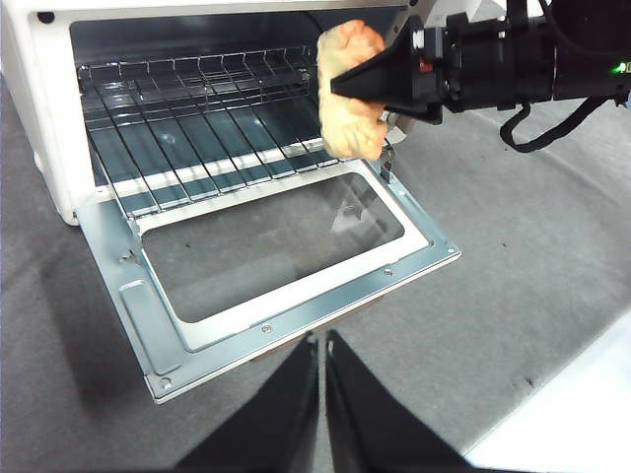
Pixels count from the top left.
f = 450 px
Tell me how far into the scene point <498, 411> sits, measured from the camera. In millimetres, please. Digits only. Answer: 386
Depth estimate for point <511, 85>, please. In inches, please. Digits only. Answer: 11.2
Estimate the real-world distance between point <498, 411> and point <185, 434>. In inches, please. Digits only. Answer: 10.1
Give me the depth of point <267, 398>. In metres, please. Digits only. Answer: 0.084
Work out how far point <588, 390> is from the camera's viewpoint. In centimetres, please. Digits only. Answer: 42.6
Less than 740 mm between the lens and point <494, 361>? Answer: Yes
